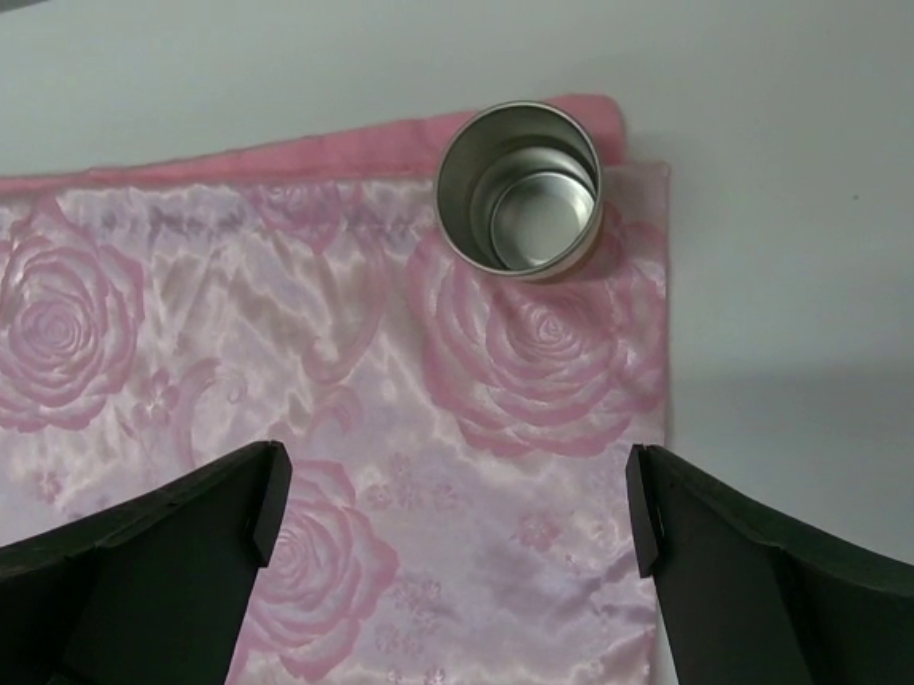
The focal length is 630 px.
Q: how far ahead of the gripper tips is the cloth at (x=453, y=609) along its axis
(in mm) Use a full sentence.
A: The fingertips would come level with the cloth after a forward move of 52 millimetres.
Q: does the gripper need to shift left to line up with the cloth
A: yes
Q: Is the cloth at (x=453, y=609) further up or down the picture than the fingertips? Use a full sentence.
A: In the picture, the cloth at (x=453, y=609) appears further down.
